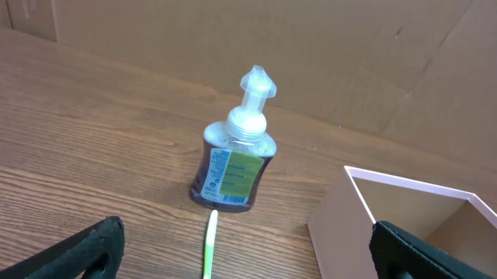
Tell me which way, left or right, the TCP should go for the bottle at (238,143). Left, no doubt.
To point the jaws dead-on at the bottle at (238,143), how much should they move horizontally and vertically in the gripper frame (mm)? The sideways and vertical offset from the gripper's axis to the bottle at (238,143) is 11 mm to the left and 44 mm down.
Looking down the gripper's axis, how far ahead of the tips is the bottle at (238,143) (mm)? It's 158 mm.
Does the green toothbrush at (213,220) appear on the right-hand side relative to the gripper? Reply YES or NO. NO
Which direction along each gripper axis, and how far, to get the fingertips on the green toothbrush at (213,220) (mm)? It's 41 mm to the left, 133 mm down and 144 mm forward in the gripper's frame.
